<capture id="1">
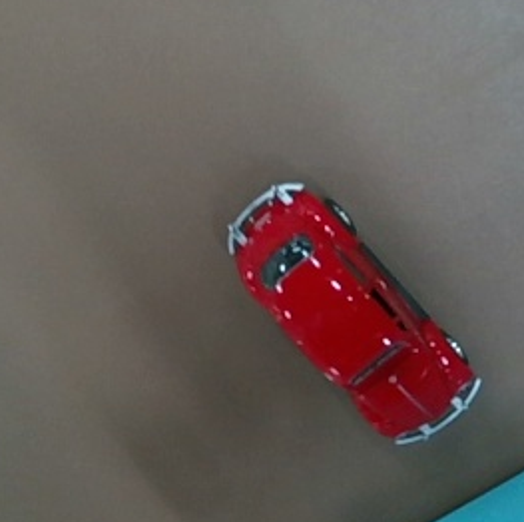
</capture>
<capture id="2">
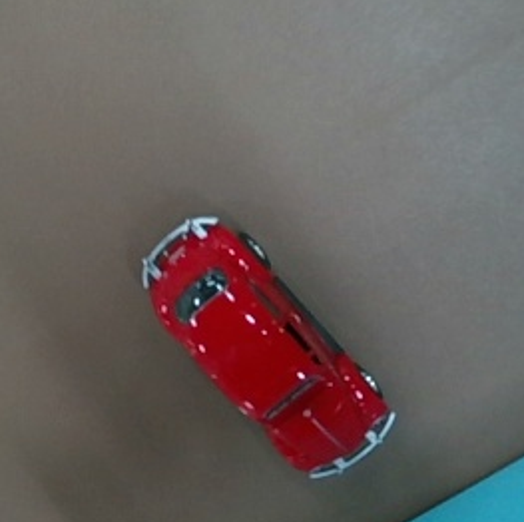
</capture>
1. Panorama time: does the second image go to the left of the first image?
No.
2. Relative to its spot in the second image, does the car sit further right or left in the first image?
Right.
